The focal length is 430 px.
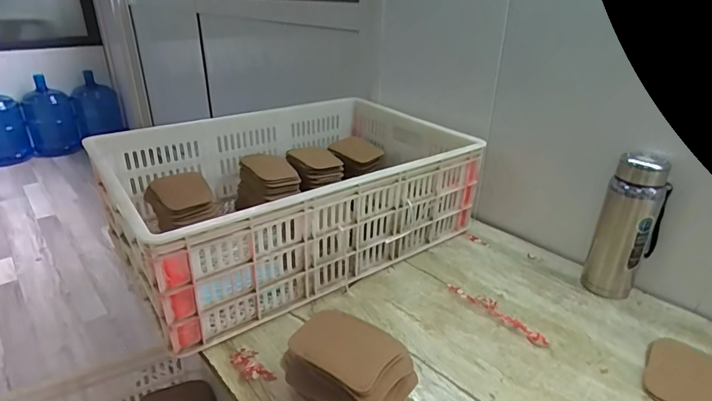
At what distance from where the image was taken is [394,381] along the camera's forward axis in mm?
474

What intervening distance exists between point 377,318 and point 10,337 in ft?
4.94

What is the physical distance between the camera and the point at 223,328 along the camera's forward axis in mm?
596

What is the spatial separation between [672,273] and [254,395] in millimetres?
663

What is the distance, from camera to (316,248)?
0.64 metres

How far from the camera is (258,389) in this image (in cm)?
52.8

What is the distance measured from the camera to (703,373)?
1.785ft

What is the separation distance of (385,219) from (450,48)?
0.72 metres

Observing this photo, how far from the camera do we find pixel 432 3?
1.09 meters

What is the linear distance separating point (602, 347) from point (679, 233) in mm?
232

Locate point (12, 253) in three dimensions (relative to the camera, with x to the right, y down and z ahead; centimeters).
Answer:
(-157.1, 24.4, 196.8)

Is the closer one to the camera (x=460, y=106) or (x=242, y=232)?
(x=242, y=232)

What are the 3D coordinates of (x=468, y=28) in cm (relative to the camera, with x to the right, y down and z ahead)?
(31.2, -47.5, 119.0)

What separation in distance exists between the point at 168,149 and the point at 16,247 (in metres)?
1.74

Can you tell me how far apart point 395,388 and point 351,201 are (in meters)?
0.28

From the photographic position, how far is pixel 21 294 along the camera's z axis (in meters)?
1.65

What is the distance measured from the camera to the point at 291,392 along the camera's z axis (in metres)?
0.53

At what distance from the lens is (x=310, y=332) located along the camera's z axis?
0.51m

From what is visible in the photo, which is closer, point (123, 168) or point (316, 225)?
point (316, 225)

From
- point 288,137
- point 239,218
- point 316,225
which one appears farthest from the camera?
point 288,137

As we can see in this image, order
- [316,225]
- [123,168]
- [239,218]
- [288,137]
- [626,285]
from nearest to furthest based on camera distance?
[239,218] < [316,225] < [626,285] < [123,168] < [288,137]

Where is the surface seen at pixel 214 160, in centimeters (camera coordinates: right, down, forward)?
(-30.5, -8.6, 92.5)

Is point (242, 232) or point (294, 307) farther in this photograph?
point (294, 307)
